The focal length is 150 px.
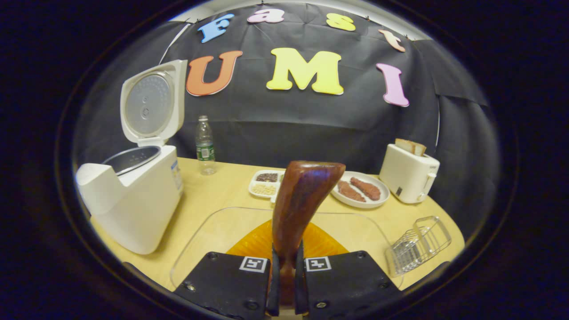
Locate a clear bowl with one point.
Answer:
(213, 235)

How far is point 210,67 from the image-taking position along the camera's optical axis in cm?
49.5

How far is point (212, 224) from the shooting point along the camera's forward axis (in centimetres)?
24.2

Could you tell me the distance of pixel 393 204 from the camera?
12.74 inches

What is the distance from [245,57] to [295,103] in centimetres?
38.3

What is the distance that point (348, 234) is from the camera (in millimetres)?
235

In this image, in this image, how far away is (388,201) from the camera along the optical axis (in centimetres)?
34.3

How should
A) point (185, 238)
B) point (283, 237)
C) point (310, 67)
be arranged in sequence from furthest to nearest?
point (310, 67), point (185, 238), point (283, 237)

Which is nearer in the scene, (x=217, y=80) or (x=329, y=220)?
(x=329, y=220)

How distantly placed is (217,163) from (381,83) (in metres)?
0.92

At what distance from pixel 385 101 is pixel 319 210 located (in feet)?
2.21

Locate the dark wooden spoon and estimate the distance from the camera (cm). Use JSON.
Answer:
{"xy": [304, 195], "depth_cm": 6.2}

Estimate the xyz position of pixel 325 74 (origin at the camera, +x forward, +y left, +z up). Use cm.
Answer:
(52.8, -18.6, 46.8)

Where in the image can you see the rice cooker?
(133,200)

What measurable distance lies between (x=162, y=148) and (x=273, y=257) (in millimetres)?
355

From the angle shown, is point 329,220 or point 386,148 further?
point 386,148

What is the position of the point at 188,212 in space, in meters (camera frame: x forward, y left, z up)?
(0.261, 0.226, -0.132)

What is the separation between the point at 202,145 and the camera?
1.377 ft

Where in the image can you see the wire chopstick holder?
(418,244)

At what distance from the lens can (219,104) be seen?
57.2 centimetres

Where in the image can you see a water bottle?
(205, 144)

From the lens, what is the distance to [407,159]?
0.32 metres
